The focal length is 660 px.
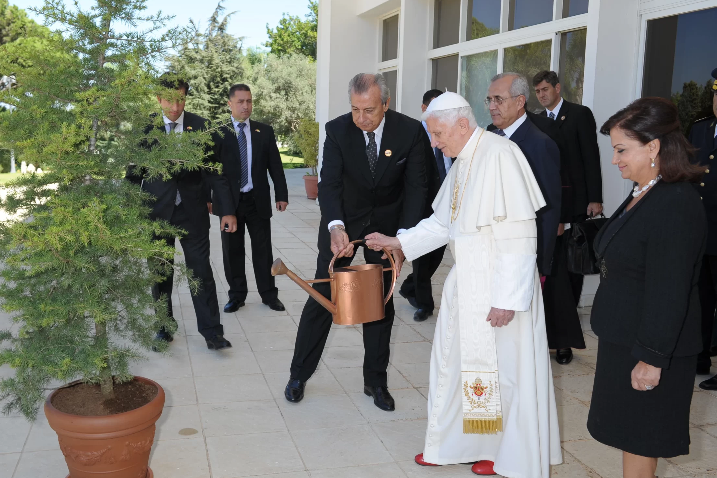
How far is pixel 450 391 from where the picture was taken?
3237 millimetres

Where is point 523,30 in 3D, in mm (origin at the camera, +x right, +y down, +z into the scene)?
(1966, -2482, 7922)

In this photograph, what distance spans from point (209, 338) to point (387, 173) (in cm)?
207

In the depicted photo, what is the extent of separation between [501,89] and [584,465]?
2.29 metres

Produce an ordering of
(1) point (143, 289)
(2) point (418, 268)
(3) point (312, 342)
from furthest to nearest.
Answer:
1. (2) point (418, 268)
2. (3) point (312, 342)
3. (1) point (143, 289)

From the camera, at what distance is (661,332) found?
7.72 ft

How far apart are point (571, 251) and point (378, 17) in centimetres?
1083

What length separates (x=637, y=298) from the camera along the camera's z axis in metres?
2.49

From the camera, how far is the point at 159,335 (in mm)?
5324

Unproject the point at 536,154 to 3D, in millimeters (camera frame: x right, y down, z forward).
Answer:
(1128, -535, 4230)

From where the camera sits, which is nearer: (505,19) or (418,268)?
(418,268)

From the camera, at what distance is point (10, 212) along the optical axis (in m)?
2.73

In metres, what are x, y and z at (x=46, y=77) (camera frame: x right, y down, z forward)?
(-1.28, -0.66, 2.71)

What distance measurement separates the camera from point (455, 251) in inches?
123

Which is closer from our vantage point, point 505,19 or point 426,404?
point 426,404

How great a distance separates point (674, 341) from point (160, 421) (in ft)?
9.05

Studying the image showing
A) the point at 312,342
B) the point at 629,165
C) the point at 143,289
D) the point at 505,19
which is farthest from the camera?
the point at 505,19

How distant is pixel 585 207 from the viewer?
5.54 metres

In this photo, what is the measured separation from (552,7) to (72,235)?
637 cm

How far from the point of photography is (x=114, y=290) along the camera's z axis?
9.45ft

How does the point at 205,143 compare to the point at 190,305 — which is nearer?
the point at 205,143

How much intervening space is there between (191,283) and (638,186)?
2.15m

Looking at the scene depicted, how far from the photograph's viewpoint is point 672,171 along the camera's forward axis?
2.39 m
